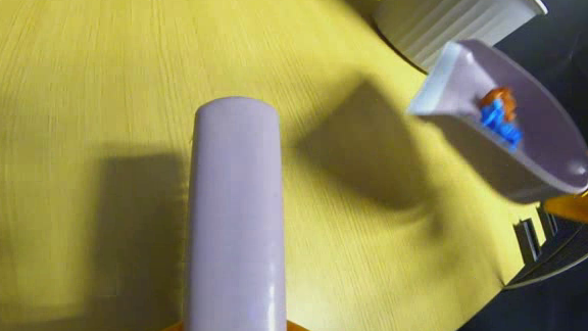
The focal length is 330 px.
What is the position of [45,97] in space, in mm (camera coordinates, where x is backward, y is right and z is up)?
(-162, -157, 53)

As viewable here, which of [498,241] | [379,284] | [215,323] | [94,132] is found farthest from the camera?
[498,241]

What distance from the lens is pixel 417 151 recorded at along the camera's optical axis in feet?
1.111

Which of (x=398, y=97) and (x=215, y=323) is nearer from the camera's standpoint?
(x=215, y=323)

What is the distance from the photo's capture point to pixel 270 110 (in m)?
0.140

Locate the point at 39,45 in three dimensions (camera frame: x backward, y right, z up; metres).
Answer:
(-0.172, -0.182, 0.107)

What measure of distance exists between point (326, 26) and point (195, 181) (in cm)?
34.0

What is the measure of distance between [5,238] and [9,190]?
3.2cm

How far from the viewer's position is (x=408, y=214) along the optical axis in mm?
283

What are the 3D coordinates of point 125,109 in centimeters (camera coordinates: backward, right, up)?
(-18.9, -10.8, 4.3)

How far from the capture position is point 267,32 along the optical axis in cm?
30.6

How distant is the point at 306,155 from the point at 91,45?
19.3 centimetres

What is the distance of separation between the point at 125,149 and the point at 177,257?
8.1 cm

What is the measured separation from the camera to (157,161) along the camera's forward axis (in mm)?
187

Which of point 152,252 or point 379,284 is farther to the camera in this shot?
point 379,284

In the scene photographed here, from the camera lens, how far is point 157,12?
24.6 centimetres

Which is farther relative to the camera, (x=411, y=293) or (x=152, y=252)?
(x=411, y=293)

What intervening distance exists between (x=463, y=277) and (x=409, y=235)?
0.335 feet

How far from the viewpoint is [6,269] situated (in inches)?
4.48

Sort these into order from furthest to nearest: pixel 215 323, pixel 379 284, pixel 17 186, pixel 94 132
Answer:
1. pixel 379 284
2. pixel 94 132
3. pixel 17 186
4. pixel 215 323

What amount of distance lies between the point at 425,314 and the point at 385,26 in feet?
1.373

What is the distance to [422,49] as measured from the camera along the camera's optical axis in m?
0.408

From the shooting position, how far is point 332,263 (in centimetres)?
21.6
